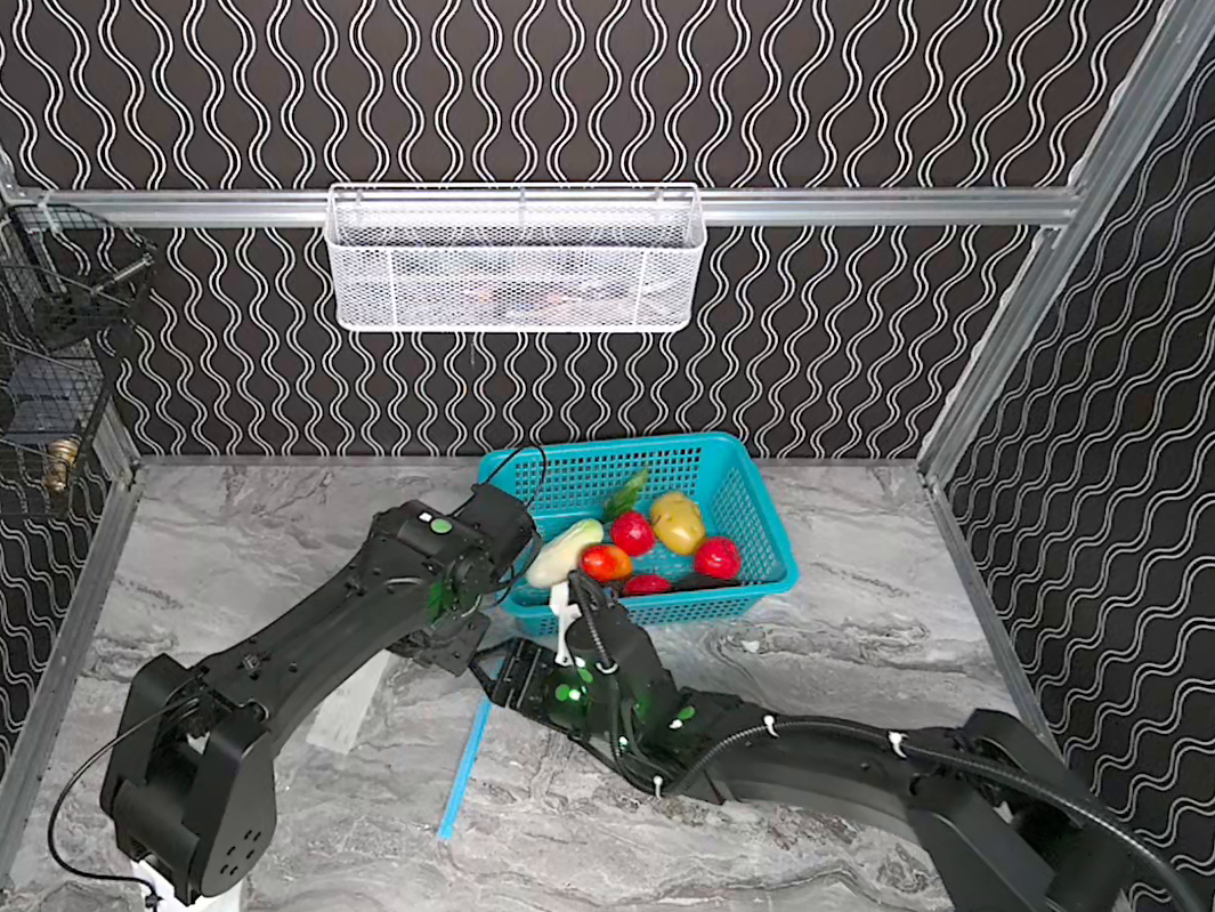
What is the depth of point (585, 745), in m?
0.748
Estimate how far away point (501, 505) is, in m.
0.715
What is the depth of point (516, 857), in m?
0.880
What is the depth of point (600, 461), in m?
1.115
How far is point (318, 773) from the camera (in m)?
0.938
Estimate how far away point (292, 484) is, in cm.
120.8
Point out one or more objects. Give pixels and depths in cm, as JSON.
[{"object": "dark red apple toy", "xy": [633, 534], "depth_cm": 107.9}, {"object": "yellow potato toy", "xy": [675, 522], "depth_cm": 110.3}, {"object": "green leafy vegetable toy", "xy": [623, 501], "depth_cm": 111.6}]
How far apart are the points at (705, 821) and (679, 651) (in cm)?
21.1
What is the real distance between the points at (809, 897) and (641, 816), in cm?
18.0
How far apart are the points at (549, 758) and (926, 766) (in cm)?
49.4
